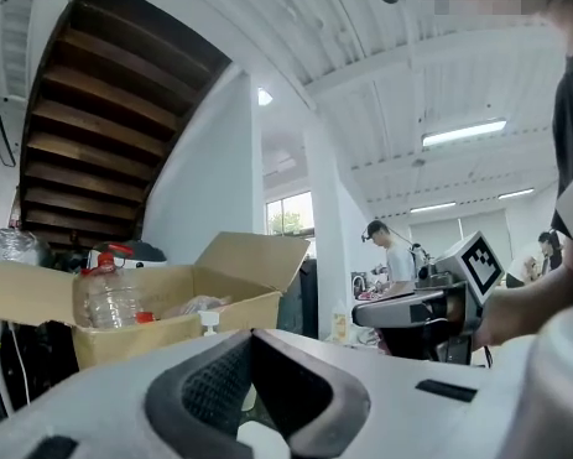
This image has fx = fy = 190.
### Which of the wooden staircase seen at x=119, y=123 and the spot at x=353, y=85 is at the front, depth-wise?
The wooden staircase seen at x=119, y=123 sits closer.

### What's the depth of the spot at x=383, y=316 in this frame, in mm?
Its depth is about 189 mm.

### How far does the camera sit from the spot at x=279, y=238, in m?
Looks like 0.82 m.

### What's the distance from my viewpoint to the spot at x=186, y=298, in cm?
Close to 81 cm.

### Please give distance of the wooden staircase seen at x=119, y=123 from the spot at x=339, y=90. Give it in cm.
My estimate is 197 cm.

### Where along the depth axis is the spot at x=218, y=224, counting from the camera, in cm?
It's about 107 cm away.

